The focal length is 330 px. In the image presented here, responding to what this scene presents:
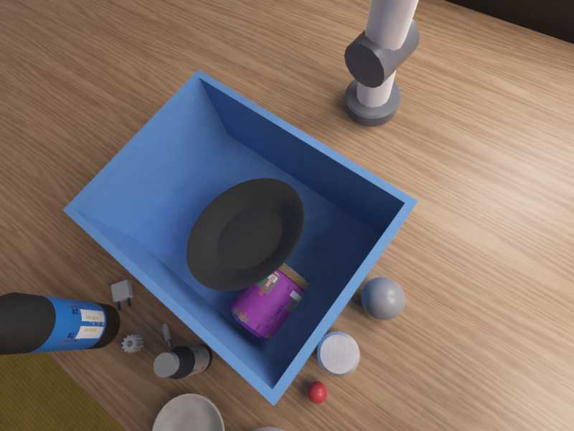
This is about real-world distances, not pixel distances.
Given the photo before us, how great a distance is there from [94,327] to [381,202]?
0.485 m

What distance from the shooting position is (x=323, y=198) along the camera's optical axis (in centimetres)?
62.6

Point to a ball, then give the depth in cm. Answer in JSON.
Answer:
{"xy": [316, 392], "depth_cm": 49.6}

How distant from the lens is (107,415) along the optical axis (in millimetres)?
1202

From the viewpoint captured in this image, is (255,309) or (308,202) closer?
(255,309)

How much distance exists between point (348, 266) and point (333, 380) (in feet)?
0.594

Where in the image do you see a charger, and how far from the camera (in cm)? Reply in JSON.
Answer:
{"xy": [122, 292], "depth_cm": 59.8}

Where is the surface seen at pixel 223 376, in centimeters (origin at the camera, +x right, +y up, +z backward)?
(-10.4, -26.2, -54.8)

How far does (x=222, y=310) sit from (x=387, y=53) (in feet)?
1.615

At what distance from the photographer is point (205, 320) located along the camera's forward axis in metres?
0.451

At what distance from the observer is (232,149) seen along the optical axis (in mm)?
685

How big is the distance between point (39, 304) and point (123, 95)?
1.698 ft

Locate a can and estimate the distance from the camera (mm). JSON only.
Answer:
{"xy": [338, 354], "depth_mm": 415}

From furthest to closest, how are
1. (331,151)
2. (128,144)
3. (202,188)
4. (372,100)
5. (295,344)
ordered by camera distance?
(202,188)
(372,100)
(295,344)
(128,144)
(331,151)

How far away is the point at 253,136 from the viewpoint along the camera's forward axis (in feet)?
1.982

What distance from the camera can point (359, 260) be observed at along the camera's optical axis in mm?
580

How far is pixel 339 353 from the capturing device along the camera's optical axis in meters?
0.415

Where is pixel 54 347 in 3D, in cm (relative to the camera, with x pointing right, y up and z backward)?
(-32.8, -18.6, -47.3)

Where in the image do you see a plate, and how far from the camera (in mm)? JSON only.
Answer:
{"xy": [245, 234], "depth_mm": 523}

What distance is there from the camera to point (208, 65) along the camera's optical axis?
770mm

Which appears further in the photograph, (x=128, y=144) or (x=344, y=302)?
(x=128, y=144)
